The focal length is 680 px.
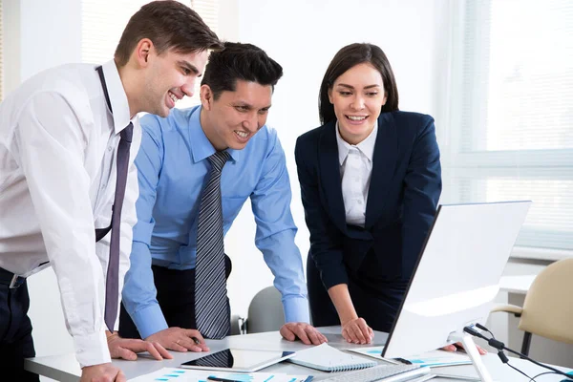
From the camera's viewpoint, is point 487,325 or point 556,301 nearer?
point 556,301

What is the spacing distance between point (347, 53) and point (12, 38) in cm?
172

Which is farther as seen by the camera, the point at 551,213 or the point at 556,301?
the point at 551,213

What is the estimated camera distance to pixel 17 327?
1630 millimetres

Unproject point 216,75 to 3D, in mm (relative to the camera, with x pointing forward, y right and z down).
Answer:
(2168, -224, -368)

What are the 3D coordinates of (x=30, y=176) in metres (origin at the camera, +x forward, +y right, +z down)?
(1.34, -0.51, -0.03)

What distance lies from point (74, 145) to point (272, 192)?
0.99 m

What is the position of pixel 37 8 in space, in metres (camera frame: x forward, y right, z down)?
(3.15, -1.15, -0.85)

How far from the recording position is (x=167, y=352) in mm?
1699

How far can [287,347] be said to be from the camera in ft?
6.07

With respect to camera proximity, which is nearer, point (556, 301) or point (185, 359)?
point (185, 359)

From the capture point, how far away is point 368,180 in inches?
89.7

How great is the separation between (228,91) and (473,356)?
1.15 metres

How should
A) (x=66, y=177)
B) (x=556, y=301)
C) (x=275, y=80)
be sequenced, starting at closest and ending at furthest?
(x=66, y=177) < (x=275, y=80) < (x=556, y=301)

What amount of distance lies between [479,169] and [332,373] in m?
3.11

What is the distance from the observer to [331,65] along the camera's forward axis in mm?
2299

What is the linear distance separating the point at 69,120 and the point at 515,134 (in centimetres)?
339

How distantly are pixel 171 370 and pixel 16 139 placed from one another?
619 millimetres

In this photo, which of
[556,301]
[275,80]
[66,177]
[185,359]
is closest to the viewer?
[66,177]

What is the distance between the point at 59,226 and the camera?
4.35 ft

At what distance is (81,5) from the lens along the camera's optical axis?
332 cm

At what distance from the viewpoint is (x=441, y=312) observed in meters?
1.27

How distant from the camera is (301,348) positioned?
72.4 inches
